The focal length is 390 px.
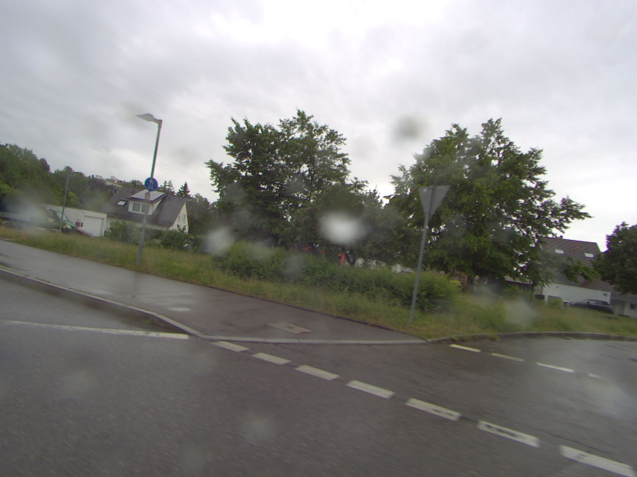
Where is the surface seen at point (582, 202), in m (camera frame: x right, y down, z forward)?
(12.27, -1.60, 18.68)

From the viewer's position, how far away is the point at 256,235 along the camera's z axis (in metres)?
20.1

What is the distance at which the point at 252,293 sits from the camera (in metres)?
9.54

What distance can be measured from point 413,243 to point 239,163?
11839 mm

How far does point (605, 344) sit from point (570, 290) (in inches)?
1515

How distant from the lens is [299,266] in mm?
11224

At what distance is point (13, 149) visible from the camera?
56.2m

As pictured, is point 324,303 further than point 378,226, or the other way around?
point 378,226

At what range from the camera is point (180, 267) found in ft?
36.8

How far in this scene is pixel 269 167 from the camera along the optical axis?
19.0 m

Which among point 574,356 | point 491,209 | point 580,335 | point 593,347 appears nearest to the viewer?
point 574,356

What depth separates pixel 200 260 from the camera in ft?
44.0

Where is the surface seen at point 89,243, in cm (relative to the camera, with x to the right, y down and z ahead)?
(-813, 17, 1375)

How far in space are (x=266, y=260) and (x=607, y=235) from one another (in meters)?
33.3

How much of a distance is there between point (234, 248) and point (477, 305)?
7466mm

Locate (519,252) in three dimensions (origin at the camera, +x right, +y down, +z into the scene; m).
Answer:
(10.38, 0.70, 20.58)

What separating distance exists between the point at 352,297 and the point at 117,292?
16.4 ft

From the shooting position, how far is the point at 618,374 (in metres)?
6.48

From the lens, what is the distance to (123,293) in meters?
7.02

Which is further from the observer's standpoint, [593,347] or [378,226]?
[378,226]

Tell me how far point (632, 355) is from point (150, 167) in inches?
515

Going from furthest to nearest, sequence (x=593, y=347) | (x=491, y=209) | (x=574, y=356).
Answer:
(x=491, y=209) → (x=593, y=347) → (x=574, y=356)

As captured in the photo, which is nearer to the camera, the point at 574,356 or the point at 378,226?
the point at 574,356
